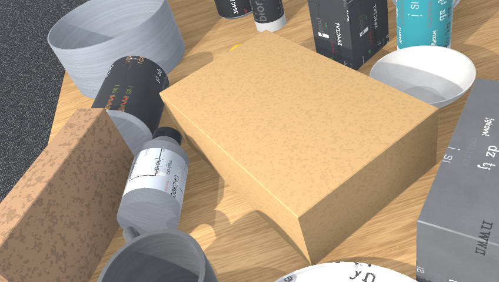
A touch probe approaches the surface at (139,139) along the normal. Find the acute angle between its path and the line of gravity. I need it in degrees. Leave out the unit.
90
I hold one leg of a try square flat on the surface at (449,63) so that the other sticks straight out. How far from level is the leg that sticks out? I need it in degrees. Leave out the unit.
37
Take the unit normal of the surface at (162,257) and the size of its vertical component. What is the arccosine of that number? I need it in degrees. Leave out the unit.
87
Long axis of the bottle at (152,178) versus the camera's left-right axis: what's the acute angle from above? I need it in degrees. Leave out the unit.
89
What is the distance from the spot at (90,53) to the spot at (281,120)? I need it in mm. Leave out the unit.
300
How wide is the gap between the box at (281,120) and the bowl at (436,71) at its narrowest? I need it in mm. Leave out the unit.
13
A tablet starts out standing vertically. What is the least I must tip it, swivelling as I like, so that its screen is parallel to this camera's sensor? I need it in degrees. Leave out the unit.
41
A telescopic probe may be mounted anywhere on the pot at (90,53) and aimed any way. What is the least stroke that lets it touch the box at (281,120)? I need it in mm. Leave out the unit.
133
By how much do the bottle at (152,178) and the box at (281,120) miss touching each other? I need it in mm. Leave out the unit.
5
